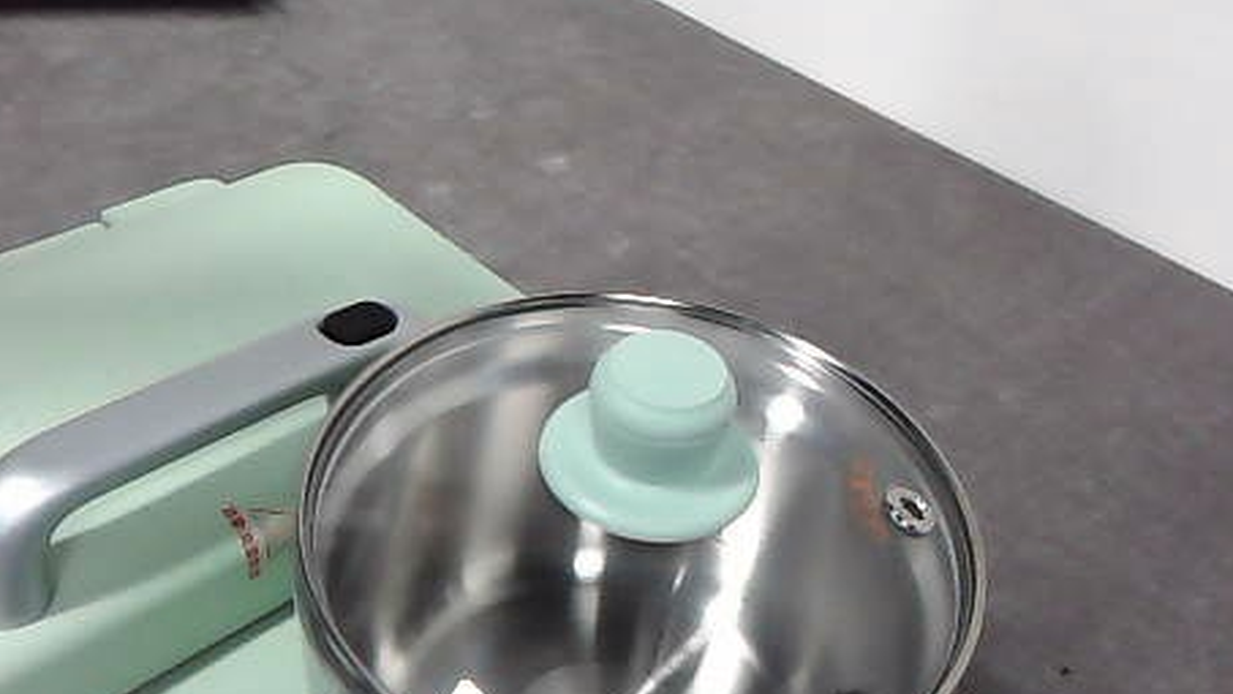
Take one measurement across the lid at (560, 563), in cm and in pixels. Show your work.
Actual span ≈ 15.3 cm
Edges: (303, 563), (981, 563)
Span in pixels = 981 - 303 = 678 px
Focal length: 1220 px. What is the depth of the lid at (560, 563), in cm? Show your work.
Depth = focal length × actual span / span in pixels = 1220 × 15.3 / 678 = 27.5 cm
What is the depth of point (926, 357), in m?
0.579
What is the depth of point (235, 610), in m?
0.347
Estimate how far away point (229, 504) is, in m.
0.344
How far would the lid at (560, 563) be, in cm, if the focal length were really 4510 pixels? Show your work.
Depth = focal length × actual span / span in pixels = 4510 × 15.3 / 678 = 101.8 cm
